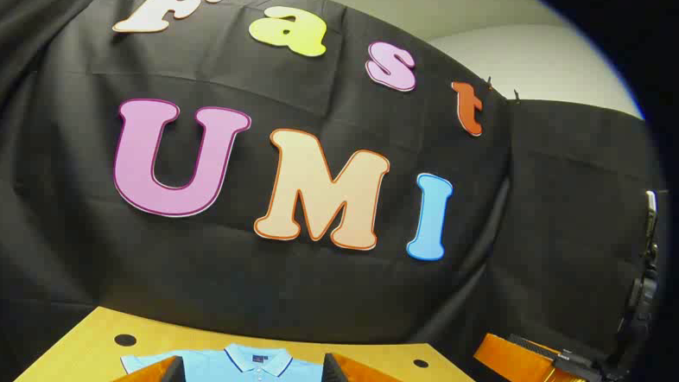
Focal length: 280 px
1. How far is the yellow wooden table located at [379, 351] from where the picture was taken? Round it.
approx. 67 cm
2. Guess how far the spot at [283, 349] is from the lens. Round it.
approx. 54 cm
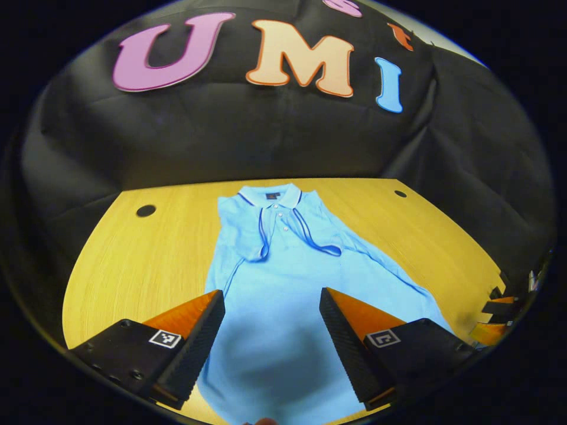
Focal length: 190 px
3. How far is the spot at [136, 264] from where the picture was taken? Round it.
approx. 23 cm
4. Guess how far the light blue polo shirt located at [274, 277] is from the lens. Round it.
approx. 26 cm
